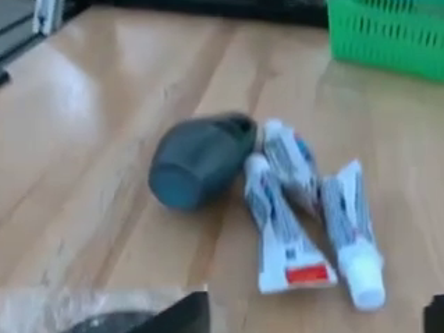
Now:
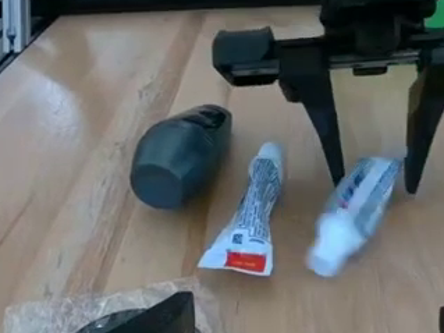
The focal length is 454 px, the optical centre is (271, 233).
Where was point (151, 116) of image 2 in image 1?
[174, 114]
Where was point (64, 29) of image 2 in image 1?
[95, 19]
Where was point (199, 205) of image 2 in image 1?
[214, 212]
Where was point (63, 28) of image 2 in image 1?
[94, 17]
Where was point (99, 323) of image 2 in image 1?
[97, 321]
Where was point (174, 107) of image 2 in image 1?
[199, 110]
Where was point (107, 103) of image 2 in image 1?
[131, 97]
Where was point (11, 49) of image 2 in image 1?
[40, 30]
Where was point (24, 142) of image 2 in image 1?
[40, 123]
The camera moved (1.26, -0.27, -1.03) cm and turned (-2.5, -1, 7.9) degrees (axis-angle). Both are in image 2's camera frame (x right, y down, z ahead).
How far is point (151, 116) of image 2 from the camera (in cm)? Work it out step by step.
Match in image 1: (174, 114)
Lens distortion: small
With the camera's turn undone = (174, 114) rotated by (2.5, 1, -7.9) degrees = (164, 107)
Shift in x = 164 - 151 = 13 px
Pixels from centre = 164 - 271 = -107 px
Depth = (focal length · move right - pixels from centre · move ahead) / shift = (454 · 1.26 - (-107) · (-1.03)) / 13 = (572.04 - 110.21) / 13 = 461.83 / 13 = 35.5 cm
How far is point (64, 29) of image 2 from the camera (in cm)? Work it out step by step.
Match in image 1: (95, 19)
Lens distortion: small
With the camera's turn undone = (95, 19) rotated by (2.5, 1, -7.9) degrees = (71, 22)
Shift in x = 71 - 64 = 7 px, too small to triangulate
Estimated depth ≈ 49.9 cm
